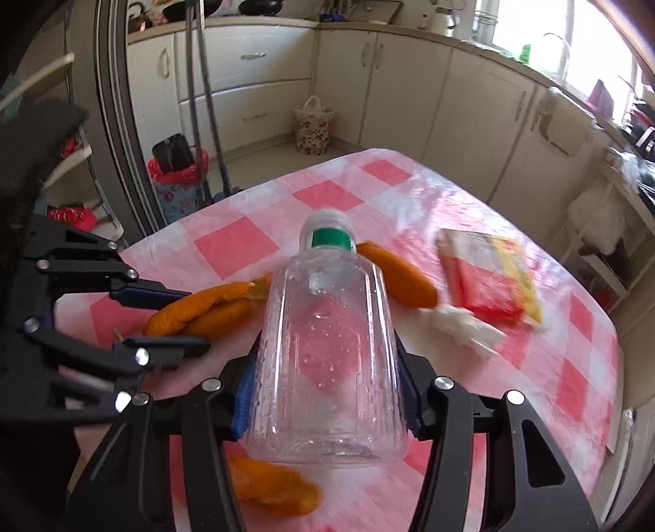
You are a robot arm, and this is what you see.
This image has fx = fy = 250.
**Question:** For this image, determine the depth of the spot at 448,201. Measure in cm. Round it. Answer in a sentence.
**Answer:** In this image, the depth of the spot at 448,201 is roughly 29 cm.

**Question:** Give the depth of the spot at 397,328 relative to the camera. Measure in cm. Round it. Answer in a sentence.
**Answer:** Along the camera's viewing axis, the spot at 397,328 is 17 cm out.

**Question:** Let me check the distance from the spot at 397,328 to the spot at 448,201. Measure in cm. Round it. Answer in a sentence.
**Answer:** The Euclidean distance from the spot at 397,328 to the spot at 448,201 measures 21 cm.

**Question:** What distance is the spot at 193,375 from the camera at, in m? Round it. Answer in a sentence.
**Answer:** The spot at 193,375 has a depth from the camera of 0.13 m.

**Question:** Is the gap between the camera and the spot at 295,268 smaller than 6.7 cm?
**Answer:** nope

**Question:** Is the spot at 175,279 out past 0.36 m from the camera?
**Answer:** nope

